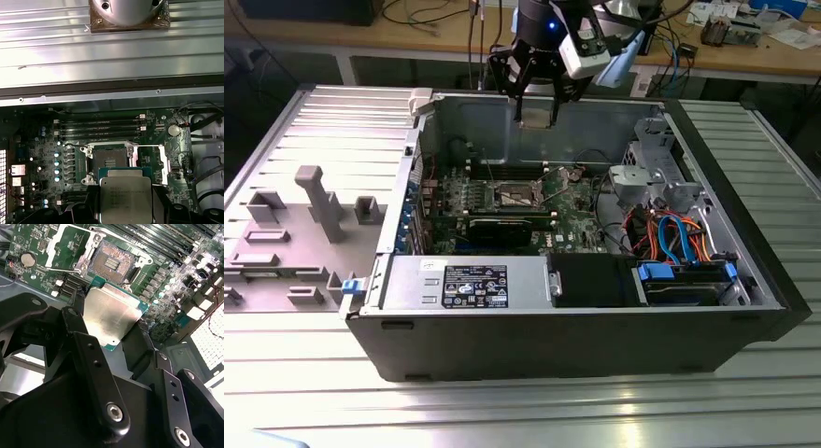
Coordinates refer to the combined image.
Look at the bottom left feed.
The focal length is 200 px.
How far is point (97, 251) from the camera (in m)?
0.282
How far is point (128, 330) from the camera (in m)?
0.151
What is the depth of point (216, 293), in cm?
30.0
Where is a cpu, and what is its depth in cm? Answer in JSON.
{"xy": [109, 319], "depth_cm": 14.8}
